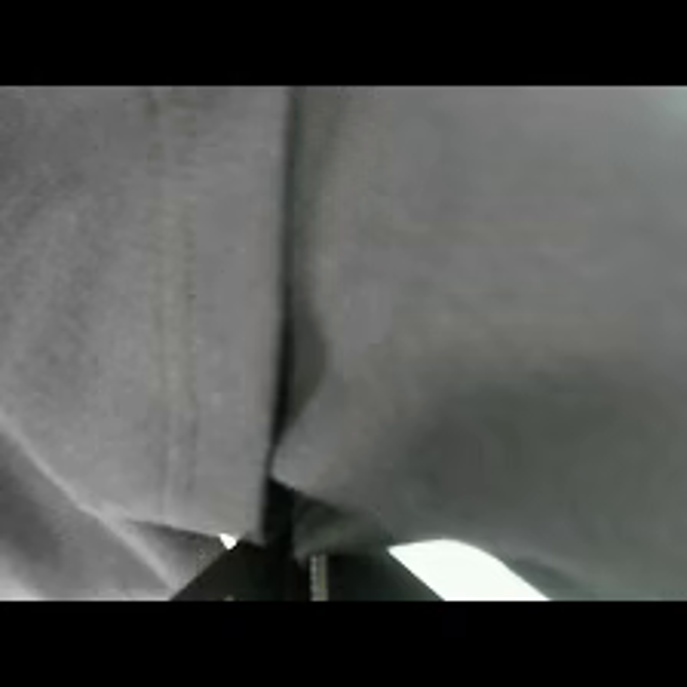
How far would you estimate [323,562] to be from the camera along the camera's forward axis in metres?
0.154

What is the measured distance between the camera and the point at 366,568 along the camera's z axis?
5.69 inches

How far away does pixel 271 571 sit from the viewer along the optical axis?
5.87 inches

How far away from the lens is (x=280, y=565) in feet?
0.507
